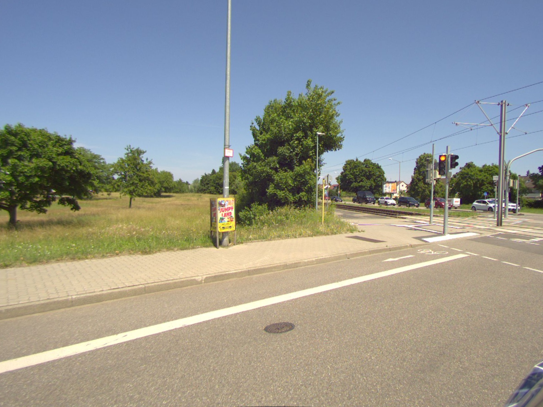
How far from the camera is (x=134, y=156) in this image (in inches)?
1707

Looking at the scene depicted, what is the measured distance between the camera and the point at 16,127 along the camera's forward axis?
1996 centimetres

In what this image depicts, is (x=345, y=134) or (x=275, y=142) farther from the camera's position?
(x=345, y=134)

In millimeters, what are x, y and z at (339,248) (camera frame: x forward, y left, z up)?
(8992, -1814, -1159)

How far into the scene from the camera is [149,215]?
32.4 m

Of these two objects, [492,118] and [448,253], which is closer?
[448,253]

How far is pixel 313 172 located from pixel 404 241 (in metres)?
13.5

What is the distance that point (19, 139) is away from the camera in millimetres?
19839

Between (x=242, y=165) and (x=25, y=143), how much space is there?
1497cm

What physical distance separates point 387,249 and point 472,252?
233 cm

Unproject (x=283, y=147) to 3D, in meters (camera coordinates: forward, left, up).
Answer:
(23.91, -0.86, 3.84)

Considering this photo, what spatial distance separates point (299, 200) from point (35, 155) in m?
16.4

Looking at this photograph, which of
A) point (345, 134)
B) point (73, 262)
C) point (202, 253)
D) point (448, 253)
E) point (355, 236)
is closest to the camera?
point (73, 262)

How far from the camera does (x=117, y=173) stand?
4401cm

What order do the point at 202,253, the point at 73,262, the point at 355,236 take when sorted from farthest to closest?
the point at 355,236, the point at 202,253, the point at 73,262

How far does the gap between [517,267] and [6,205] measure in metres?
26.6

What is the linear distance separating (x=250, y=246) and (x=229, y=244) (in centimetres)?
57

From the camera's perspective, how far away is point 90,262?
6.77 metres

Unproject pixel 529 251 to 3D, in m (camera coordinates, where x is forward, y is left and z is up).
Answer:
(9.67, -7.47, -1.35)

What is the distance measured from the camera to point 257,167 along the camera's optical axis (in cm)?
2402

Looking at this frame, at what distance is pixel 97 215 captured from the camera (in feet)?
98.6

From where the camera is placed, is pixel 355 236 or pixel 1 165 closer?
pixel 355 236

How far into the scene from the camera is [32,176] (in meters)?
19.8
